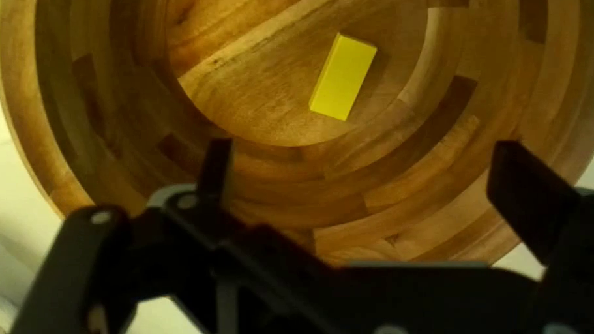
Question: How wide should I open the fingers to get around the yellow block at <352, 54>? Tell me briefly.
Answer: It's about 3.1 cm across.

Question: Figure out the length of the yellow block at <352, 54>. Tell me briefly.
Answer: That's around 5.9 cm.

